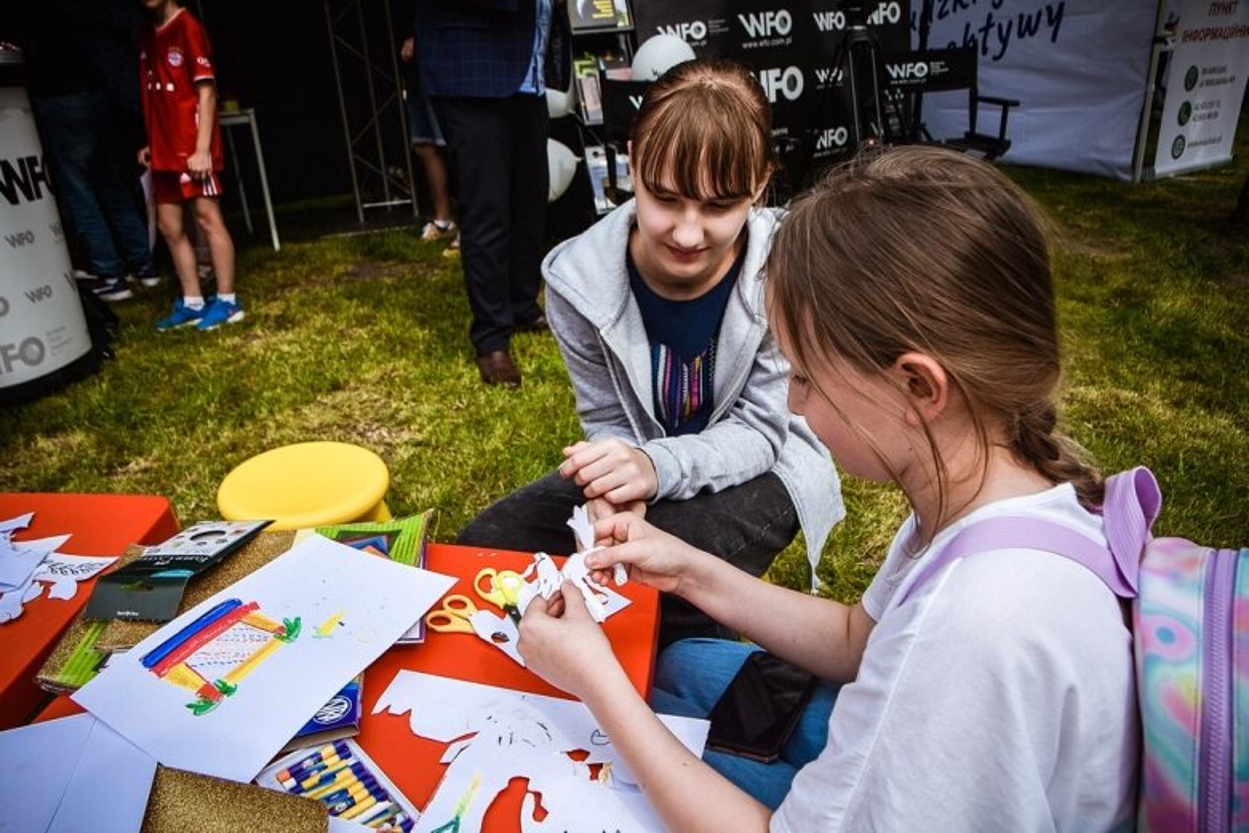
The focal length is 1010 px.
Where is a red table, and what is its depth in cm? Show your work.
Location: (475, 669)
Edge pixels: (39, 717), (658, 621)
Apparent size = √((658 - 39)² + (717 - 621)²) = 626 px
True size ≈ 56.8 cm
Distance = focal length · true size / apparent size = 1010 · 56.8 / 626 = 91.6 cm
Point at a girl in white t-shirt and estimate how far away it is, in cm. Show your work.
Location: (961, 454)
Edge pixels: (861, 829), (947, 152)
Apparent size = √((947 - 861)² + (829 - 152)²) = 682 px
True size ≈ 50.1 cm
Distance = focal length · true size / apparent size = 1010 · 50.1 / 682 = 74.2 cm
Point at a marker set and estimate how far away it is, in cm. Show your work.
Location: (343, 785)
Edge pixels: (277, 760), (418, 814)
Apparent size = √((418 - 277)² + (814 - 760)²) = 151 px
True size ≈ 11.9 cm
Distance = focal length · true size / apparent size = 1010 · 11.9 / 151 = 79.6 cm
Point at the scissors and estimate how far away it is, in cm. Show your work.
Location: (475, 624)
Edge pixels: (435, 608), (523, 661)
Apparent size = √((523 - 435)² + (661 - 608)²) = 103 px
True size ≈ 9.8 cm
Distance = focal length · true size / apparent size = 1010 · 9.8 / 103 = 96.1 cm
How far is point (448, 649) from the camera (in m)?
0.940
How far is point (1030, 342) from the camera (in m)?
0.755
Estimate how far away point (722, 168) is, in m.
1.214
